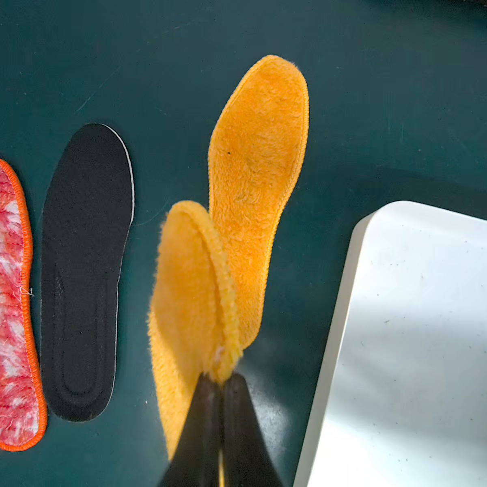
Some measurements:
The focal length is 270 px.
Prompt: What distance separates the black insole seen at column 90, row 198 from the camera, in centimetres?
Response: 23.8 centimetres

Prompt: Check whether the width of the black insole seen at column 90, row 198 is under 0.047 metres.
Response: no

